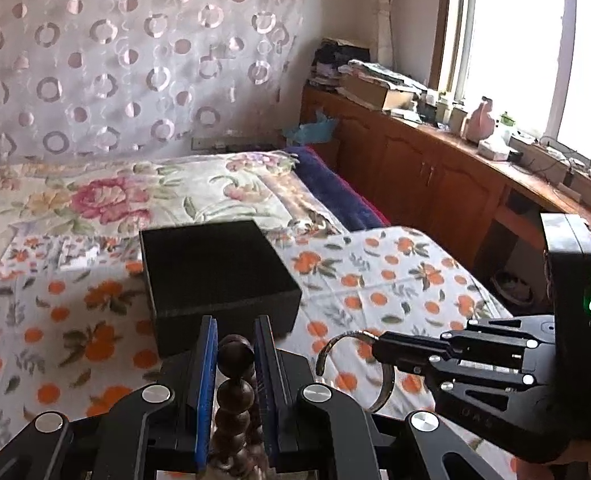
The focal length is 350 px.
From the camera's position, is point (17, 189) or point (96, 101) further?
point (96, 101)

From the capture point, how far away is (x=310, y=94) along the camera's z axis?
2.175 m

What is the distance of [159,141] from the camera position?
1950 millimetres

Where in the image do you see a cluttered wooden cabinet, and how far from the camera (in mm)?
(436, 149), 1463 mm

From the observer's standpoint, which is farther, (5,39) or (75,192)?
(5,39)

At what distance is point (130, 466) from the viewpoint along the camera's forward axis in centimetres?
5.0

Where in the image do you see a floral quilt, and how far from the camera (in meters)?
(123, 194), 1.035 meters

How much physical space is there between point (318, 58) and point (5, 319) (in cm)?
231.1

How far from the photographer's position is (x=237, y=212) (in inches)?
41.42

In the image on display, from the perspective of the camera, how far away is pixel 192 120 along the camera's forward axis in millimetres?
1985

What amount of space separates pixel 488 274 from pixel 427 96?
3.301 ft

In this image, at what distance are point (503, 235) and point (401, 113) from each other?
794mm

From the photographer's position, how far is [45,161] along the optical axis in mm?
1618

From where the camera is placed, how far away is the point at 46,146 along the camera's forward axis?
1.587 metres

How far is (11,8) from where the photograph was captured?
106.0cm

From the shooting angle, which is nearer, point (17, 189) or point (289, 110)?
point (17, 189)

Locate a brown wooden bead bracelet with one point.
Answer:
[235, 390]

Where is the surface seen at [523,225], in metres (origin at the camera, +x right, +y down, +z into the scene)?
(0.892, -0.055, 1.143)

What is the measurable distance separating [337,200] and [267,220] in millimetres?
325

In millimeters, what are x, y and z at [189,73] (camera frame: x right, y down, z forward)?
(-591, -986, 1821)
